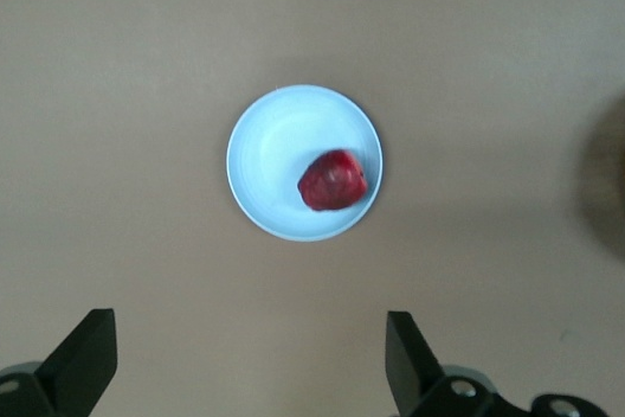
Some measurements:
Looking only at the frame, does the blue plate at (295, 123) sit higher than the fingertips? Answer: Yes.
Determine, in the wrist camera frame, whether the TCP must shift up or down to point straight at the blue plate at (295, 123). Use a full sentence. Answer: For the fingers to point right at the blue plate, the wrist-cam view says move up.
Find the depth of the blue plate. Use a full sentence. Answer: As far as I can tell, the blue plate is 59.6 cm from the camera.
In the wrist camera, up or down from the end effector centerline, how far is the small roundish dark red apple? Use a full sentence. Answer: In the gripper's frame, the small roundish dark red apple sits relative to its pointing line, up or down, at 0.6 cm up.
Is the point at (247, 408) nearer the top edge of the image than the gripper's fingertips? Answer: No.
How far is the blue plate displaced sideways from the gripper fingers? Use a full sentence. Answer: The TCP must translate sideways to align with the blue plate, by 3.0 cm to the right.
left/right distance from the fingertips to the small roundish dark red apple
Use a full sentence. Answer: The side-to-side move that centers the gripper on the small roundish dark red apple is 7.2 cm to the right.
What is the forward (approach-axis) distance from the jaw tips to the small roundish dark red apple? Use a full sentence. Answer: To be level with the small roundish dark red apple, the gripper must still advance 38.1 cm.
